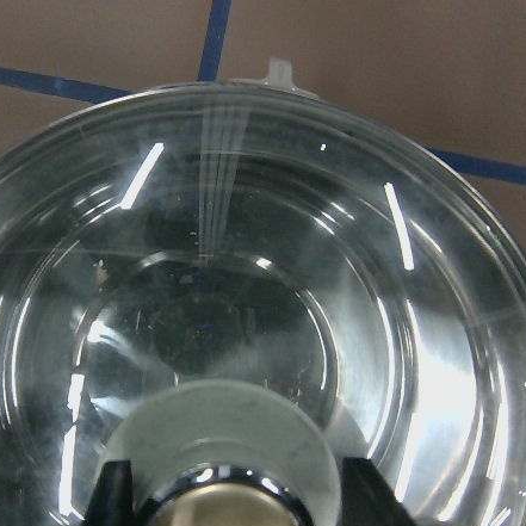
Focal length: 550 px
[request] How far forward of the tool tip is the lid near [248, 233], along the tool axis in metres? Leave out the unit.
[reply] 0.071
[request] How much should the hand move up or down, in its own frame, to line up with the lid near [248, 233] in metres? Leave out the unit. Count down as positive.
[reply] -0.074
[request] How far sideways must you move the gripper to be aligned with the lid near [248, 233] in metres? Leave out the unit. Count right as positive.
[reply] +0.009
